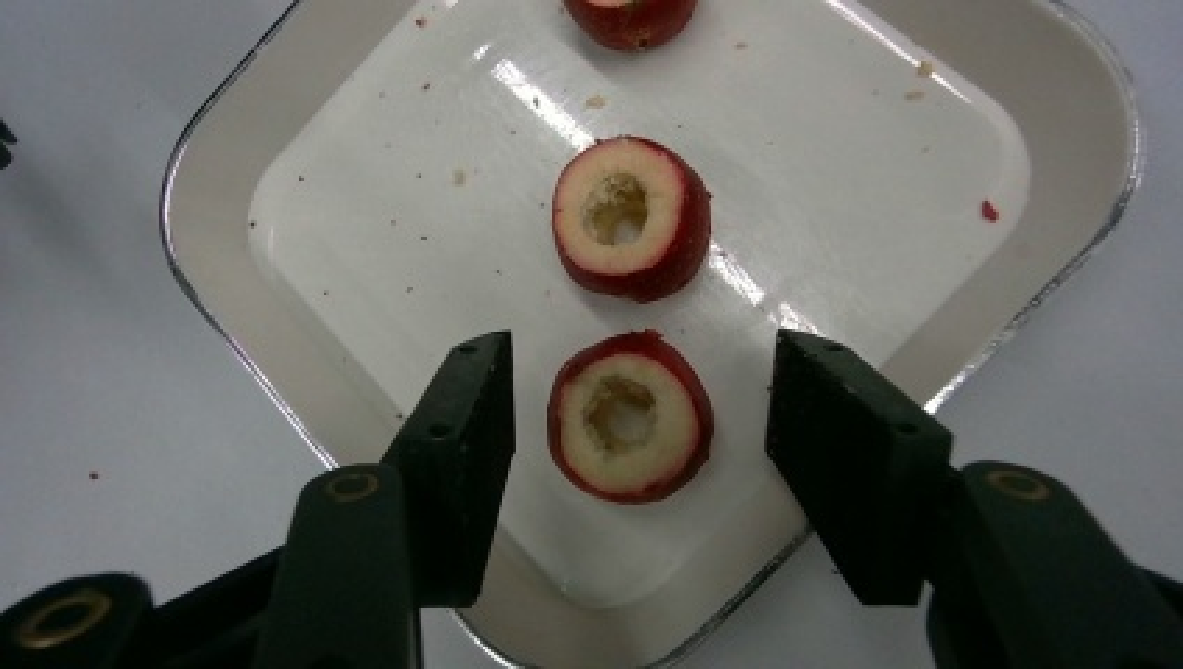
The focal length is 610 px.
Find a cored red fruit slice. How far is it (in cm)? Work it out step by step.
Position in the image: (629, 218)
Edges: (631, 137), (631, 296)
Span in pixels = 296 - 137 = 159 px
Real span ~ 2.9 cm
Distance = focal length * real span / span in pixels = 610 * 2.9 / 159 = 11.1 cm
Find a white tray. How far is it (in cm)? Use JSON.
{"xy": [375, 149], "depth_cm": 14.3}
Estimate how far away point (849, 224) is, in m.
0.12
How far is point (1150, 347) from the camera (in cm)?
11.1
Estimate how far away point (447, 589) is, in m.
0.07
